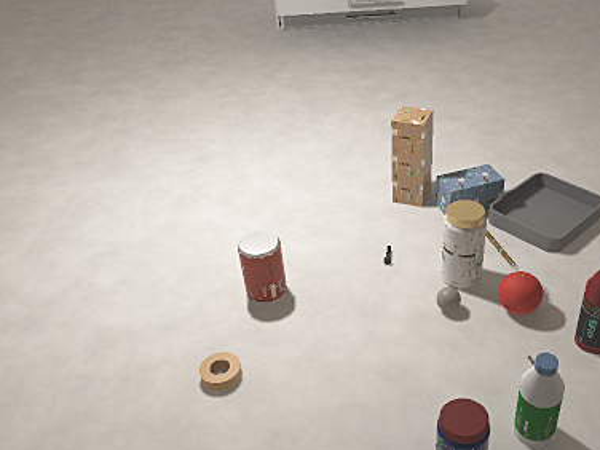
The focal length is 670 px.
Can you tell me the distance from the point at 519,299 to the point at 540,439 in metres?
0.26

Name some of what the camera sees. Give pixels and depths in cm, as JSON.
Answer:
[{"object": "jar", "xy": [463, 243], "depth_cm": 112.4}, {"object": "box", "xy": [412, 155], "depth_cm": 134.5}]

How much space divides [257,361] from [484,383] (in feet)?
1.20

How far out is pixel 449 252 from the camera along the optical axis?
1.15 meters

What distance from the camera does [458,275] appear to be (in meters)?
1.17

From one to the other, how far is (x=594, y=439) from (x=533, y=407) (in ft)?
0.42

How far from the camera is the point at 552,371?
83.1cm

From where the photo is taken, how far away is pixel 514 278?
1095 millimetres

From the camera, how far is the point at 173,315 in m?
1.21

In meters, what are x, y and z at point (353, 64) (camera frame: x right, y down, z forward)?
(0.165, -0.485, 2.049)

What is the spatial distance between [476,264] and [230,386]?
46.7 centimetres

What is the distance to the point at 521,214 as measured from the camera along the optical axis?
1348 millimetres

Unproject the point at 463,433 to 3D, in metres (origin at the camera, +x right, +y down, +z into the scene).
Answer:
(0.201, 0.257, 0.801)

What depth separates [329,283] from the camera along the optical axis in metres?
1.24

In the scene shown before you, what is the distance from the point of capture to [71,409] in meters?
1.06
